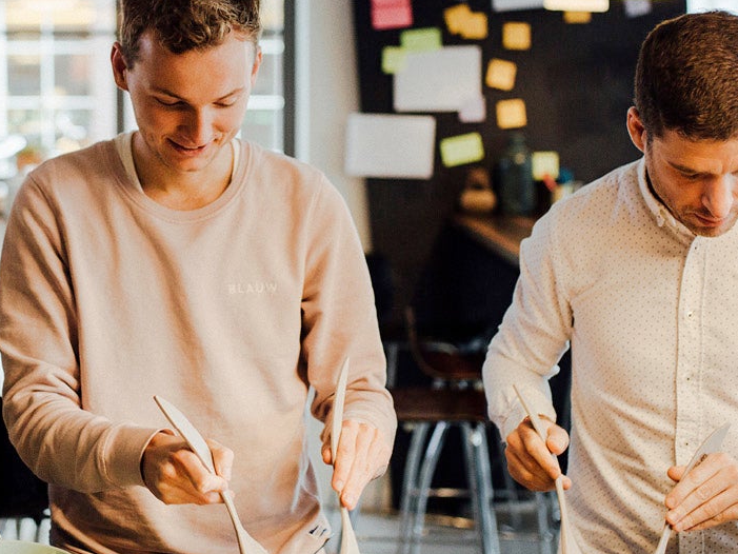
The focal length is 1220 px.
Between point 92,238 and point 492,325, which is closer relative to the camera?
point 92,238

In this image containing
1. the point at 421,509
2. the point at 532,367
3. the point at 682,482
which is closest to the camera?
the point at 682,482

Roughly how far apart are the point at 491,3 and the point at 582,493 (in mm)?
4096

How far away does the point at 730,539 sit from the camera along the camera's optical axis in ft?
6.10

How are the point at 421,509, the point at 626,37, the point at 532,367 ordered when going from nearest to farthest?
the point at 532,367 → the point at 421,509 → the point at 626,37

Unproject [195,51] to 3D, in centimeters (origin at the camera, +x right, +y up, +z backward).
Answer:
(-22, 28, -150)

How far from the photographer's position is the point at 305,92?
5.85 m

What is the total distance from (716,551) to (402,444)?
4142 millimetres

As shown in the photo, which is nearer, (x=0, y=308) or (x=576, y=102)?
(x=0, y=308)

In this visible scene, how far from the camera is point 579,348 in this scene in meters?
1.93

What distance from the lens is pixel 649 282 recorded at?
73.5 inches

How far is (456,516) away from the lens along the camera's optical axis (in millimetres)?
5634

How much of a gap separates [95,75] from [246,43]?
4768 millimetres

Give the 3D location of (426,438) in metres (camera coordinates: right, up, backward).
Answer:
(0.27, -0.76, -5.85)

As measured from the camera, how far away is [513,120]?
578cm

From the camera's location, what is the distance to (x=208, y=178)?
1708mm

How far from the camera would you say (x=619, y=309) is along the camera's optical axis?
1880 millimetres

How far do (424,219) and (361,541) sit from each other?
155 centimetres

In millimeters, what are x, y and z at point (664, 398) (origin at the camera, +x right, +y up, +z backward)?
(425, -177, -1849)

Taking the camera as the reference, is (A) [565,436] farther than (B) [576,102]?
No

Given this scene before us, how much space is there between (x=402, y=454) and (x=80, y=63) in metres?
2.54

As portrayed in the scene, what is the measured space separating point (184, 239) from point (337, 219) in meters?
0.23

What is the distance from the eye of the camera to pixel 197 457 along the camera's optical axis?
1.37 metres
